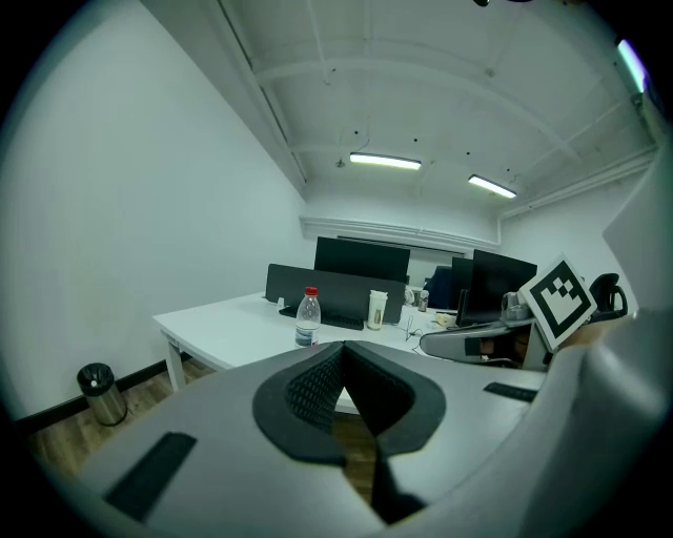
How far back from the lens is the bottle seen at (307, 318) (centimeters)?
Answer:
Approx. 38.4 centimeters
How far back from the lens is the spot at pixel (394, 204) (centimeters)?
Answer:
Approx. 358.9 centimeters
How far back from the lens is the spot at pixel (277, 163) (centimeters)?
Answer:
Approx. 230.0 centimeters
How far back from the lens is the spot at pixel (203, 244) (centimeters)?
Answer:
Approx. 119.3 centimeters
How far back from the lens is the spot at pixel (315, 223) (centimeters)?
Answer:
Approx. 363.4 centimeters
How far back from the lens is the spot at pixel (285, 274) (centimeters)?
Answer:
Approx. 92.5 centimeters
